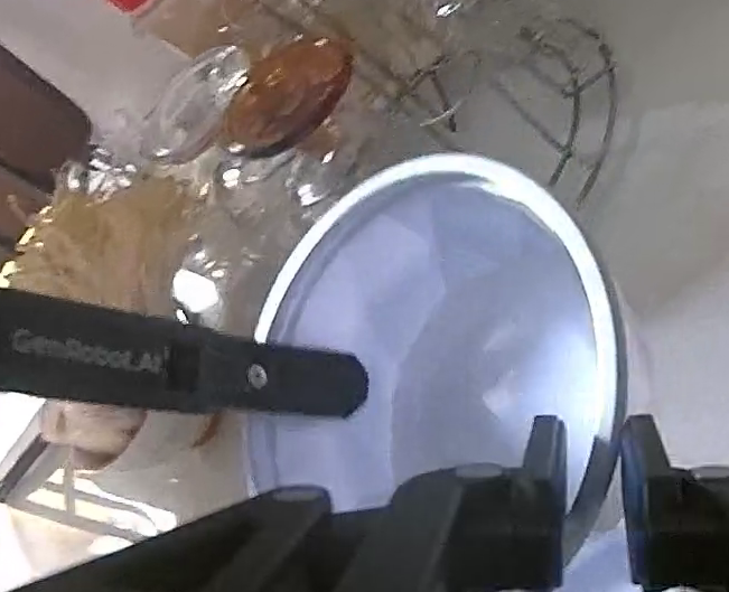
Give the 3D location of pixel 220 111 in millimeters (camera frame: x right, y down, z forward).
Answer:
(-65, -78, 351)

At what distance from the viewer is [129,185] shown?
0.48 metres

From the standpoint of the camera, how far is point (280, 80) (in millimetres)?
317

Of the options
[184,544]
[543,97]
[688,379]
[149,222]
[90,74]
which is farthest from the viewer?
[90,74]

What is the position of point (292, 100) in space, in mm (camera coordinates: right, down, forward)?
(-29, -73, 307)

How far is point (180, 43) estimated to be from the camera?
0.51 m

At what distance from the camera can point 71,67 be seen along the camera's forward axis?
0.59 metres

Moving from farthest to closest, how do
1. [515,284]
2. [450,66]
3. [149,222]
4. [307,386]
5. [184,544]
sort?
[149,222], [450,66], [307,386], [515,284], [184,544]

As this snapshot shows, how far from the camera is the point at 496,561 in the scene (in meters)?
0.10

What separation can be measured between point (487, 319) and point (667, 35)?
0.790 feet

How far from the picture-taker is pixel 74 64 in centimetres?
59.3

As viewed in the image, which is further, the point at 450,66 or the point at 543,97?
the point at 543,97

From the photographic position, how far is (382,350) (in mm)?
213

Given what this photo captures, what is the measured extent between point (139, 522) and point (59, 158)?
25.5 cm

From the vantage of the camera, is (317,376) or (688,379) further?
(688,379)

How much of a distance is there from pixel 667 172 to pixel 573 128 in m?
0.06

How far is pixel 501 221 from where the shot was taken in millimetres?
183

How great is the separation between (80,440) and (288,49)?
0.25 metres

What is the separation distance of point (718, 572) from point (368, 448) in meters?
0.13

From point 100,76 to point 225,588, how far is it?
0.60m

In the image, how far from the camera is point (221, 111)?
0.35m

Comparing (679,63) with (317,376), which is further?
(679,63)

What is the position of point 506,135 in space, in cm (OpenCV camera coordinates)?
(7.1, -8.1, 40.6)
